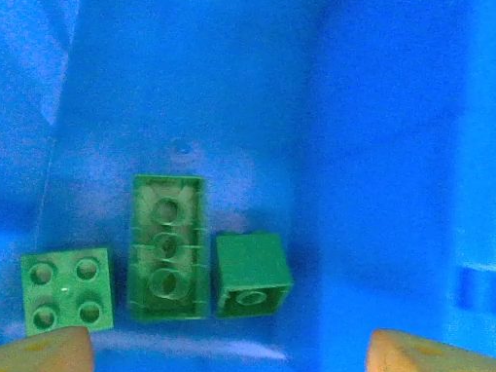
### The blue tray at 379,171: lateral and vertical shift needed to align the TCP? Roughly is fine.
Right 0.05 m and up 0.02 m.

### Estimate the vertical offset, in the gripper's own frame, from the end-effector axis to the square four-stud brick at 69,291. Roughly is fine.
Down 0.02 m.

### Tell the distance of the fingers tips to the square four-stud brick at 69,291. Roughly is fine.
Around 0.08 m.

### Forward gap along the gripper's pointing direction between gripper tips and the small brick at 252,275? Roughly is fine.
Around 0.07 m.

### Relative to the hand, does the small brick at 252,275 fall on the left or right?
Right.

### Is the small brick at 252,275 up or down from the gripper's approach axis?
Down.

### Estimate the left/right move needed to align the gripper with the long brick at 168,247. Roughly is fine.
Left 0.03 m.

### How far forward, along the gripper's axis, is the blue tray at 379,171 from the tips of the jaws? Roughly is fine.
Around 0.06 m.

